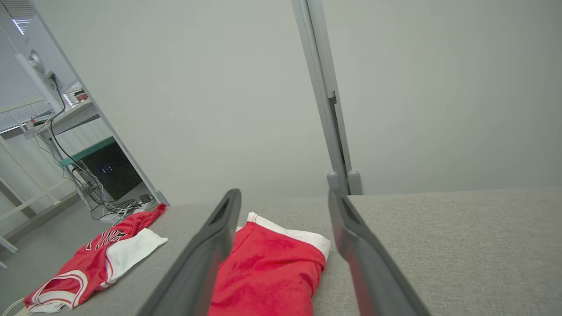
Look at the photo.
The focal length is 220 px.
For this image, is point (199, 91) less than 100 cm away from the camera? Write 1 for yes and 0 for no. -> 1
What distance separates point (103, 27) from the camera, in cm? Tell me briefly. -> In this image, the depth of point (103, 27) is roughly 75.0 cm.
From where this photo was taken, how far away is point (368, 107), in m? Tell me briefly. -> The camera is separated from point (368, 107) by 0.615 m.
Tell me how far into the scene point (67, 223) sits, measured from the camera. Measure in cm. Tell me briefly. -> Point (67, 223) lies at roughly 164.0 cm from the camera.
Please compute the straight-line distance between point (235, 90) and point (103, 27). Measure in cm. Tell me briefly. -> In the real scene, point (235, 90) and point (103, 27) are separated by 54.5 cm, point to point.
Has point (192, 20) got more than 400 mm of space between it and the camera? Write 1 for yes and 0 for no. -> 1
